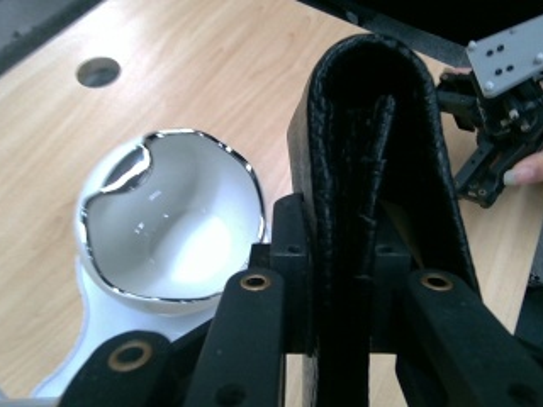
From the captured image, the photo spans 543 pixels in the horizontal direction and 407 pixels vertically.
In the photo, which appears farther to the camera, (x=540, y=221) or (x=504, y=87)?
(x=540, y=221)

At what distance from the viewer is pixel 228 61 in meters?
0.452

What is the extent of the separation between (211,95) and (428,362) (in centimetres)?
40.5

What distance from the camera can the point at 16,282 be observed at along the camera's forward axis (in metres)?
0.325

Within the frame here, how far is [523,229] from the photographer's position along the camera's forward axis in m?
0.358

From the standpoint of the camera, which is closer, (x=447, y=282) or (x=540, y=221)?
(x=447, y=282)

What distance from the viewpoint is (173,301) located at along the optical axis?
0.237 meters

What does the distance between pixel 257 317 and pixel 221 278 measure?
0.254 meters

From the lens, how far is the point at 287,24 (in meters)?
0.487

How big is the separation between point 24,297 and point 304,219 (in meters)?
0.322

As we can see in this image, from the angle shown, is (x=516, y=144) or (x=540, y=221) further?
(x=540, y=221)

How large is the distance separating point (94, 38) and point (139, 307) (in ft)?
1.227

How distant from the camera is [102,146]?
390mm

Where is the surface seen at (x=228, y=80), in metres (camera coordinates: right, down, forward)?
(-0.051, -0.146, 0.438)

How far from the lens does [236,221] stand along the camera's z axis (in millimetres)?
322

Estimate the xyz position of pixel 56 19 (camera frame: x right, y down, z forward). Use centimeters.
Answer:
(-77.2, -66.4, 135.0)

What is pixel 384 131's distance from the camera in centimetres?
8.8
